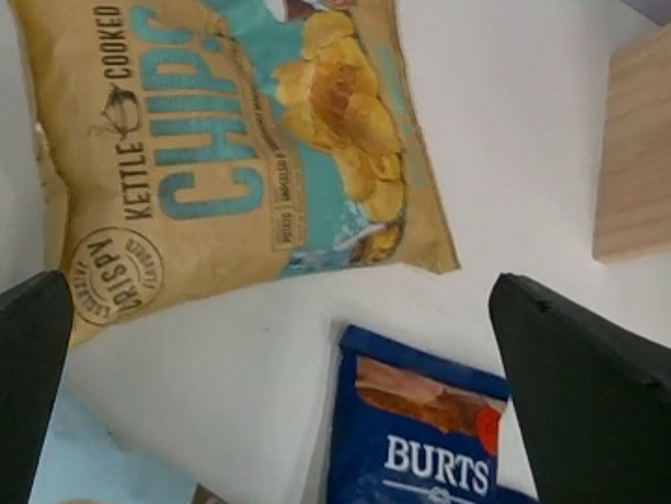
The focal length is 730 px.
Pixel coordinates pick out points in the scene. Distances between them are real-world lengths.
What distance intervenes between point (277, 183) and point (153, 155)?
66mm

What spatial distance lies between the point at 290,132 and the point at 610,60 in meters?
0.394

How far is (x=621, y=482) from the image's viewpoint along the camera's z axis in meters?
0.099

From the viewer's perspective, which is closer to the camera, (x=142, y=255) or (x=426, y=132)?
(x=142, y=255)

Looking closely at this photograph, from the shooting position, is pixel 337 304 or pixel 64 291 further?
pixel 337 304

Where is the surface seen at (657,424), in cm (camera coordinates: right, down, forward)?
(3.8, 2.0, 8.9)

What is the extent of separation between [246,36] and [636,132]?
35.0cm

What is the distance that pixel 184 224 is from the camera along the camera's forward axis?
33.6 centimetres

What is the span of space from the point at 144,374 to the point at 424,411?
0.169 meters

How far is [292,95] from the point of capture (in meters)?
0.402

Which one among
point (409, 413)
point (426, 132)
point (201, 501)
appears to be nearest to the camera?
point (201, 501)

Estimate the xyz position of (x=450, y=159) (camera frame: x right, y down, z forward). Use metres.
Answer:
(0.084, -0.069, 0.534)

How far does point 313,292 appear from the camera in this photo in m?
0.454

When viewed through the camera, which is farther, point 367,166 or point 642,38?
point 642,38

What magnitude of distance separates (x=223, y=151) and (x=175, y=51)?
5.5 centimetres

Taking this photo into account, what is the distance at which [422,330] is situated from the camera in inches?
19.30

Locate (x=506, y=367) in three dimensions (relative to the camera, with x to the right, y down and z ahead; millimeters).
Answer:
(34, 23, 148)

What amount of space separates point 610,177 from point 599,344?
0.532 m

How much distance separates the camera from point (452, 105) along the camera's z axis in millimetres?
546

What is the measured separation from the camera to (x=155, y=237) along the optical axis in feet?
1.076

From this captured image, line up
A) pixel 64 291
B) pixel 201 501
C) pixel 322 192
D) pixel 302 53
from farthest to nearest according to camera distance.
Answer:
pixel 302 53 > pixel 322 192 > pixel 201 501 > pixel 64 291

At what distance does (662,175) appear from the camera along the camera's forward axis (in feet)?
1.820

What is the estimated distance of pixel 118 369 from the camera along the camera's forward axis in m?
0.385
